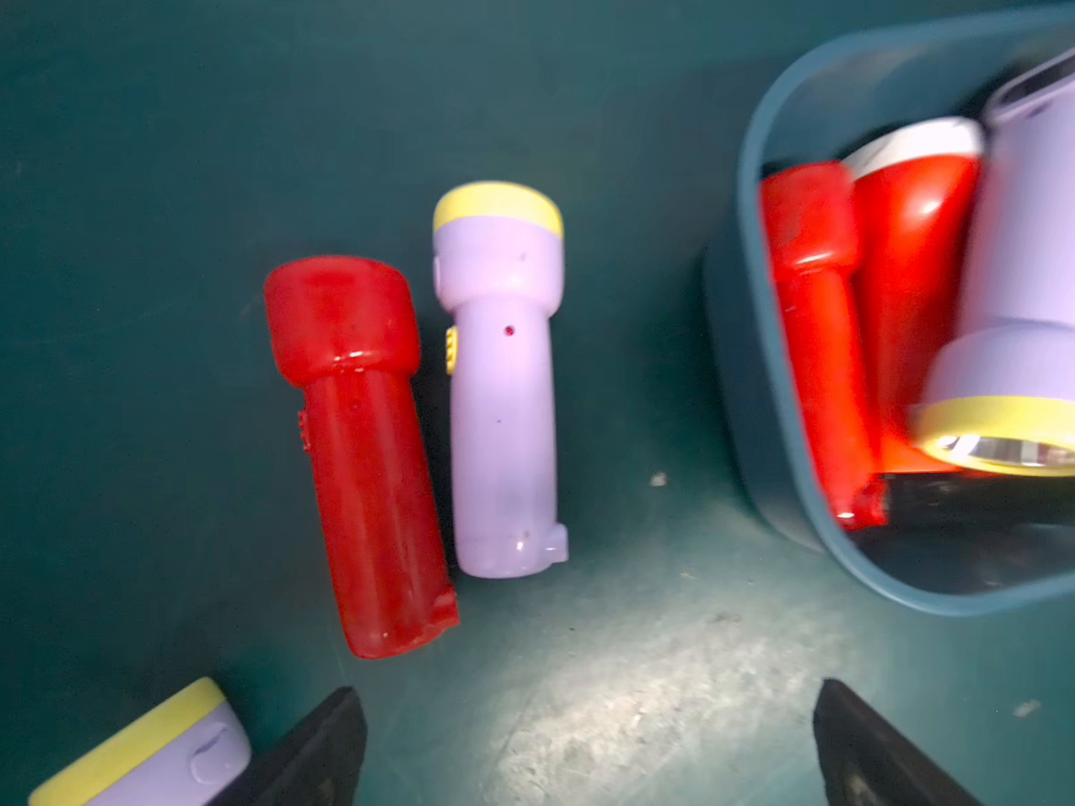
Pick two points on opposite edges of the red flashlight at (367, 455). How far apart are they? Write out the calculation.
True size ~ 12.1 cm
Endpoints: (328, 257), (407, 651)
Size in the image = sqrt((407 - 328)**2 + (651 - 257)**2) = 402 px
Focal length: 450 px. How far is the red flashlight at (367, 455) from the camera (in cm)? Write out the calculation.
Distance = focal length * true size / size in the image = 450 * 12.1 / 402 = 13.5 cm
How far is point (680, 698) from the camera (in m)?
0.18
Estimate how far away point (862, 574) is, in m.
0.13
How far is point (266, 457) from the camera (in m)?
0.17
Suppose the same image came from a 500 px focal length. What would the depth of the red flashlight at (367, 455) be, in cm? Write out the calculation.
Distance = focal length * true size / size in the image = 500 * 12.1 / 402 = 15.0 cm
